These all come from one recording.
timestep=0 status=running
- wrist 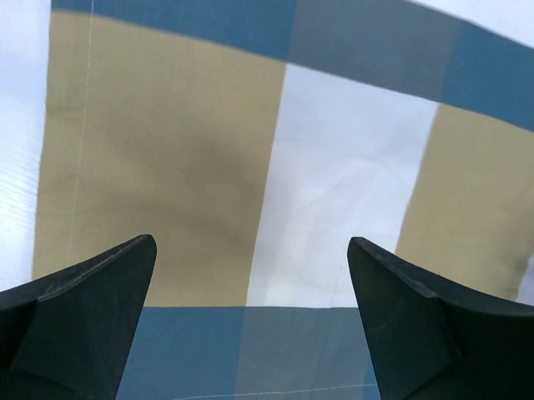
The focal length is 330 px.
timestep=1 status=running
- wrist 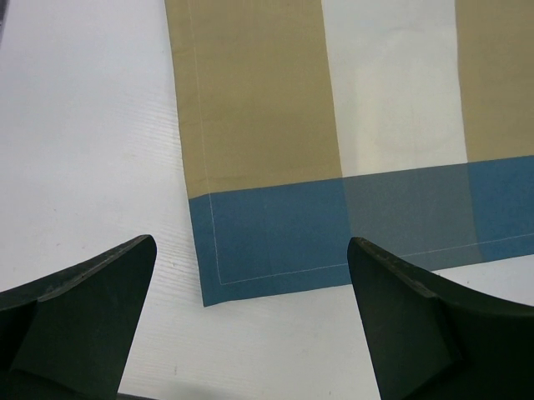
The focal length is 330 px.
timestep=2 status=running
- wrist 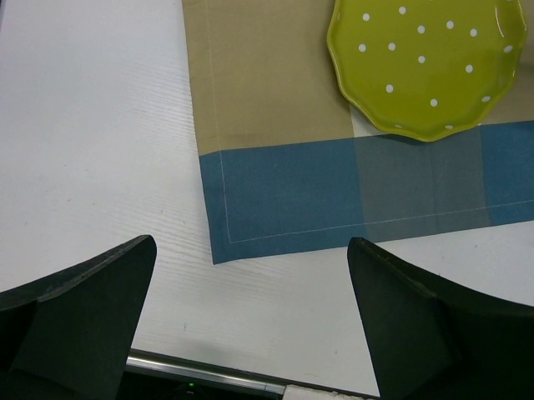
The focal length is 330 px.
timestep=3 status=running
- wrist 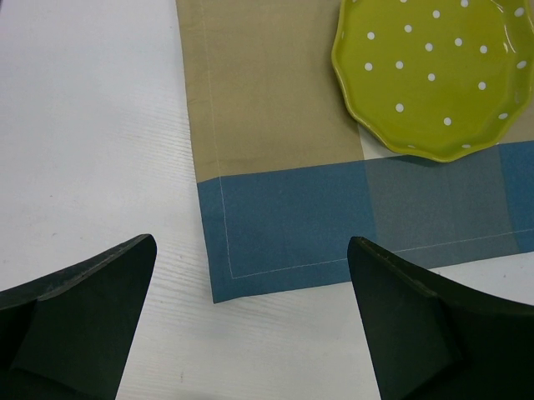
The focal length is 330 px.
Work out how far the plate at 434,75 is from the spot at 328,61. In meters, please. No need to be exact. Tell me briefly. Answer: About 0.10 m apart.
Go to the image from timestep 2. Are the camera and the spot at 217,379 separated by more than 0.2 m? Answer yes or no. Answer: Yes
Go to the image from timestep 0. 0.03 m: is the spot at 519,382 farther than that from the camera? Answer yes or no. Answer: Yes
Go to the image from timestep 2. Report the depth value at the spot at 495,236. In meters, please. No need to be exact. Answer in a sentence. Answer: I'd say 0.35 m.
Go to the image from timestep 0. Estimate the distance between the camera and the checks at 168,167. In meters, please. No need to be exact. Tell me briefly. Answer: Around 0.23 m.
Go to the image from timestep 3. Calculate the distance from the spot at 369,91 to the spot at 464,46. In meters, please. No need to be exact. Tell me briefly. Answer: Roughly 0.10 m.
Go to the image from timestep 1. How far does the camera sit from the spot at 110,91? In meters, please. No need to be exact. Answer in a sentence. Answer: The spot at 110,91 sits about 0.30 m away.
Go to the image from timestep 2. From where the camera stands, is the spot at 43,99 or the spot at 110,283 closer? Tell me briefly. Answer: Going with the spot at 110,283.
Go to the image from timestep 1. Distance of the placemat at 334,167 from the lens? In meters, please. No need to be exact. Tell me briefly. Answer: About 0.33 m.
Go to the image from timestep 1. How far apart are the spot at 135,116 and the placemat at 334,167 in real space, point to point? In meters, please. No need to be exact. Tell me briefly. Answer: roughly 0.20 m
